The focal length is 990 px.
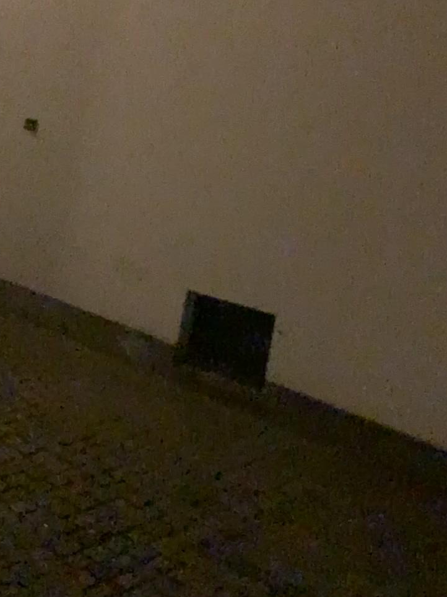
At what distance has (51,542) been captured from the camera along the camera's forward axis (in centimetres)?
360

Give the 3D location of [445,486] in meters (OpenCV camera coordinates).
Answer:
(0.97, 0.82, 4.45)

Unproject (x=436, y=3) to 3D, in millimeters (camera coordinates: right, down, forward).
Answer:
(986, -1358, 4465)

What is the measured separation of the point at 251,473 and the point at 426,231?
4.42 ft

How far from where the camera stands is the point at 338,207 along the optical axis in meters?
4.81

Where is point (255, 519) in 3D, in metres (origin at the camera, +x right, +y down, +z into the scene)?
(0.12, 0.86, 3.97)

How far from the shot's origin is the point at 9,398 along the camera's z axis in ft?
16.2

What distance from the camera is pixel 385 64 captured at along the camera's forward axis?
182 inches

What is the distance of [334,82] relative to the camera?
4.79 meters

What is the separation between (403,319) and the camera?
15.2ft

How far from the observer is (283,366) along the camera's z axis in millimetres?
5065

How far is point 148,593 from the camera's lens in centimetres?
338

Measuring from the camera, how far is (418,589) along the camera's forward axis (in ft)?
11.9
